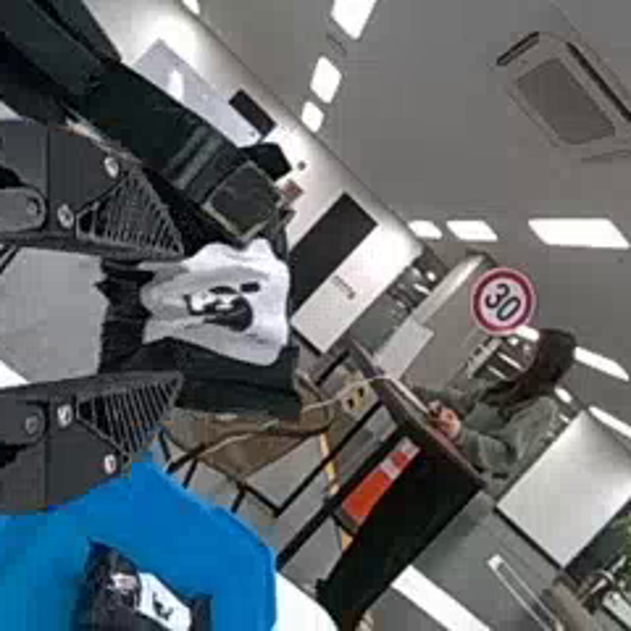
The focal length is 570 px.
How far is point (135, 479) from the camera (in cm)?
54.4
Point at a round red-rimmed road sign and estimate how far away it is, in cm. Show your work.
Pixel: (506, 295)
Endpoints: (503, 269), (503, 335)
Apparent size = 335 - 269 = 66 px
True size ≈ 46.7 cm
Depth = focal length * true size / apparent size = 570 * 46.7 / 66 = 403.3 cm
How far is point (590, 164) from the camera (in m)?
3.470
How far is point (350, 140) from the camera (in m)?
6.715
